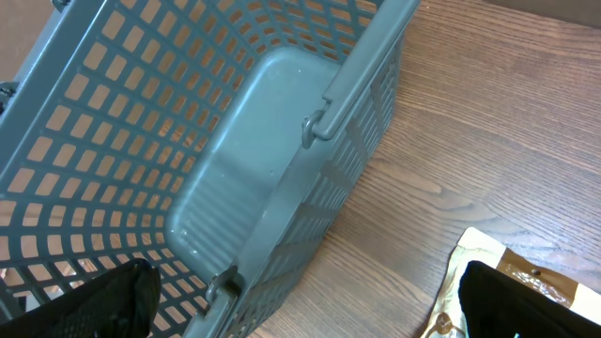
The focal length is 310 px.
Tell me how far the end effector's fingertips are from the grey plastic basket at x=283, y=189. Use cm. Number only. 6.7
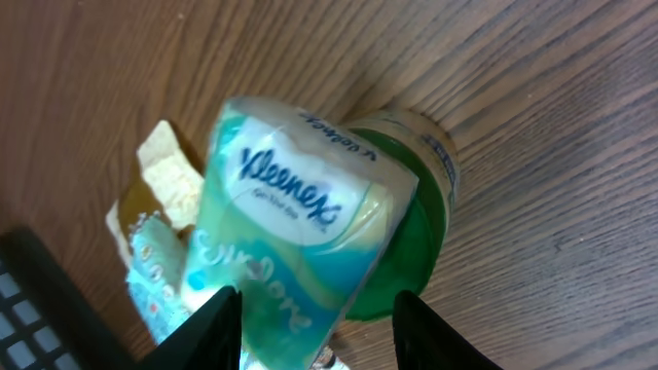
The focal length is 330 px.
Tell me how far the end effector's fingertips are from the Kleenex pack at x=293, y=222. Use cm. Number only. 3.0
